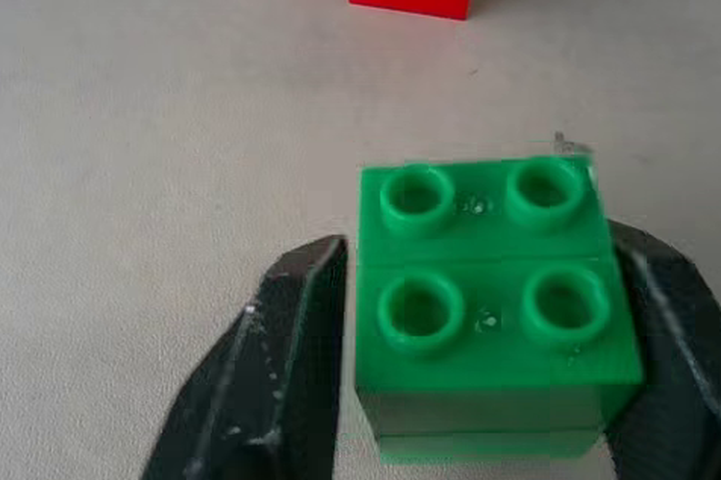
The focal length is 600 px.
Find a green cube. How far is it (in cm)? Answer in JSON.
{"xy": [497, 342], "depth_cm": 7.2}
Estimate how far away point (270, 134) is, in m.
0.14
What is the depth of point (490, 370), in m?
0.07
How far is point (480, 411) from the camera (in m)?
0.08
